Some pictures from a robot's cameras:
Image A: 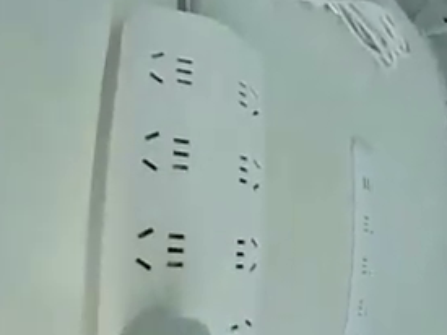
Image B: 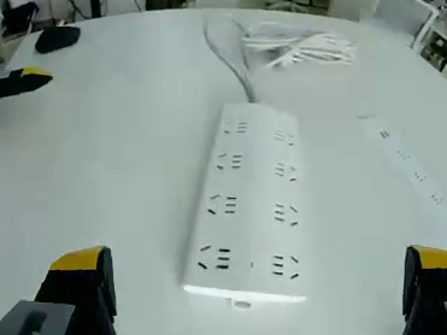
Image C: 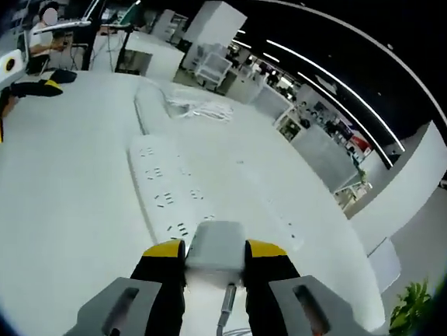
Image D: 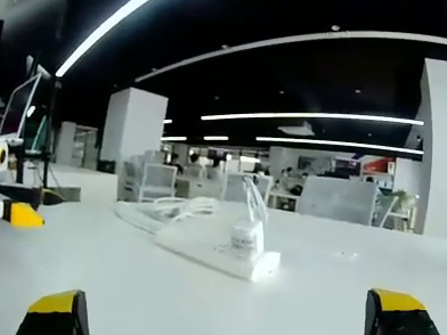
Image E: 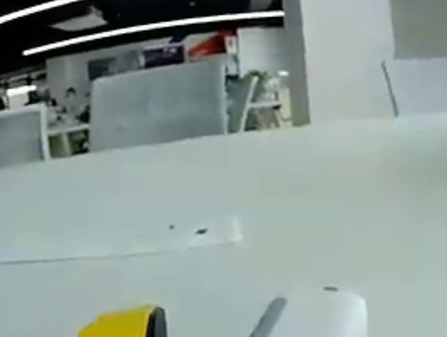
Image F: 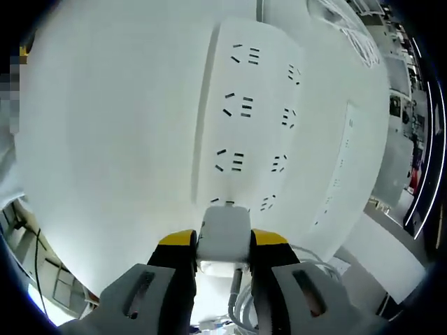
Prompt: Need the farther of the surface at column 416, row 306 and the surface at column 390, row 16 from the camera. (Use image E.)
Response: surface at column 390, row 16

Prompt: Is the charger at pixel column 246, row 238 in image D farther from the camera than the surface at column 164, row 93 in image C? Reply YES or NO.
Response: NO

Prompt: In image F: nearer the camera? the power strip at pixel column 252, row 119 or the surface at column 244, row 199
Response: power strip at pixel column 252, row 119

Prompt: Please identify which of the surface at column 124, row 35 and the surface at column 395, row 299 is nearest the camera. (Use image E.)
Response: surface at column 395, row 299

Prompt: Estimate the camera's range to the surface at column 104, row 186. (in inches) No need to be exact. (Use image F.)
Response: 5

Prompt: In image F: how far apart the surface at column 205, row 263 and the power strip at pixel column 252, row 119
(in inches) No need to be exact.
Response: 4

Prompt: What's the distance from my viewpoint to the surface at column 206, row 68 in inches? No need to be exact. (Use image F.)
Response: 4

